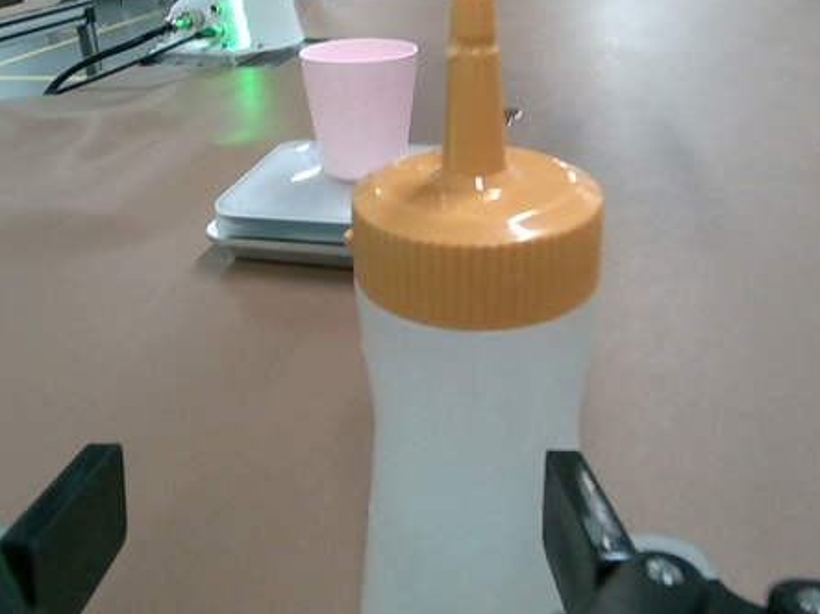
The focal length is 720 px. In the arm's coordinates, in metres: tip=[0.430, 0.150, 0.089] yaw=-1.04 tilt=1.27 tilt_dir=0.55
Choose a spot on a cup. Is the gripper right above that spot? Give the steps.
Cup: pixel (360, 80)
Spot straight below the gripper: (358, 608)
Error right in the image ≈ -0.002 m
Error up in the image ≈ 0.305 m
Image right, in the arm's axes = (cos(yaw), sin(yaw)) = (cos(-1.04), sin(-1.04)) = (0.506, -0.862)
Image up, in the arm's axes = (-sin(yaw), cos(yaw)) = (0.862, 0.506)
Move = error right * image right + error up * image up = -0.002 * (0.506, -0.862) + 0.305 * (0.862, 0.506) = (0.262, 0.156) m
Target = tip + move = (0.430, 0.150) + (0.262, 0.156) = (0.692, 0.306) m
Distance to move = sqrt(0.262^2 + 0.156^2) = 0.305 m
Lined up (within 0.02 m)? 0.305 >= 0.02, so no
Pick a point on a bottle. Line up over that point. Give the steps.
Bottle: pixel (476, 235)
Spot straight below the gripper: (358, 608)
Error right in the image ≈ 0.031 m
Error up in the image ≈ -0.011 m, after correcting for the viewing angle (in raw pixels, the point is above the landing spot)
Image right, in the arm's axes = (cos(yaw), sin(yaw)) = (cos(-1.04), sin(-1.04)) = (0.506, -0.862)
Image up, in the arm's axes = (-sin(yaw), cos(yaw)) = (0.862, 0.506)
Move = error right * image right + error up * image up = 0.031 * (0.506, -0.862) + (-0.011) * (0.862, 0.506) = (0.006, -0.032) m
Target = tip + move = (0.430, 0.150) + (0.006, -0.032) = (0.436, 0.118) m
Distance to move = sqrt(0.006^2 + (-0.032)^2) = 0.033 m
Lined up before moving (within 0.02 m)? 0.033 >= 0.02, so no
